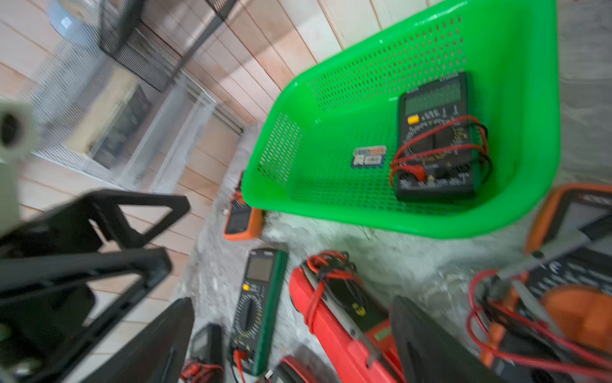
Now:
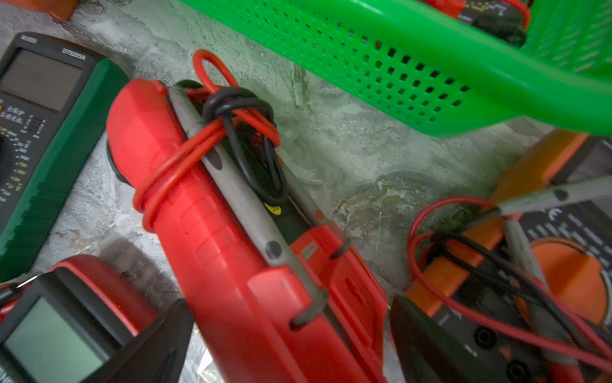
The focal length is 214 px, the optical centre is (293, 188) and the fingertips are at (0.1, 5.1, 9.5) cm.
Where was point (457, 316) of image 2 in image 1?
[510, 363]
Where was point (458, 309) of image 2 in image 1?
[506, 356]
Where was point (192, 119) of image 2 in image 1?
[314, 282]
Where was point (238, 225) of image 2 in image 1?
[339, 323]
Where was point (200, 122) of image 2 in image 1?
[317, 282]
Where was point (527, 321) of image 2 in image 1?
[556, 356]
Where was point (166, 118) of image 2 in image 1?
[306, 283]
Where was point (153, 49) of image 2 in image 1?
[293, 235]
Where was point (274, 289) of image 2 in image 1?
[356, 350]
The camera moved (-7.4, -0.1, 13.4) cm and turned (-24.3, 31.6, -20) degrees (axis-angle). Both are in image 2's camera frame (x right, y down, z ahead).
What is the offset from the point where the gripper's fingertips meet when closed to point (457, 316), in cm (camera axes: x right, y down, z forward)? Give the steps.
In image 1: (510, 363)
Lens distortion: small
Without the rotation = (510, 363) rotated by (24.3, -31.6, 20) degrees = (297, 247)
Shift in x = 297 - 457 = -160 px
Pixels from centre = 297 - 293 = 4 px
Depth = (focal length × move right - pixels from centre × move ahead) / shift = (214 × (-7.4) - 4 × 13.4) / (-160) = (-1583.6 - 53.6) / (-160) = -1637.2 / (-160) = 10.2 cm
Right of the camera ≈ 7.8 cm
Down from the camera ≈ 5.7 cm
Offset = (right, down, depth) - fingertips = (7.8, 5.7, 10.2) - (0.1, 5.1, 9.5) = (7.7, 0.6, 0.7) cm
Would the fingertips close on that exact spot? no
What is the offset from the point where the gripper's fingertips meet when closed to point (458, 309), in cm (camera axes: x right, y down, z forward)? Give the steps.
In image 1: (506, 356)
Lens distortion: small
Without the rotation = (506, 356) rotated by (24.3, -31.6, 20) degrees = (297, 243)
Shift in x = 297 - 458 = -161 px
Pixels from centre = 297 - 293 = 4 px
Depth = (focal length × move right - pixels from centre × move ahead) / shift = (214 × (-7.4) - 4 × 13.4) / (-161) = (-1583.6 - 53.6) / (-161) = -1637.2 / (-161) = 10.2 cm
Right of the camera ≈ 7.9 cm
Down from the camera ≈ 5.4 cm
Offset = (right, down, depth) - fingertips = (7.9, 5.4, 10.2) - (0.1, 5.1, 9.5) = (7.8, 0.3, 0.7) cm
Would the fingertips close on that exact spot? no
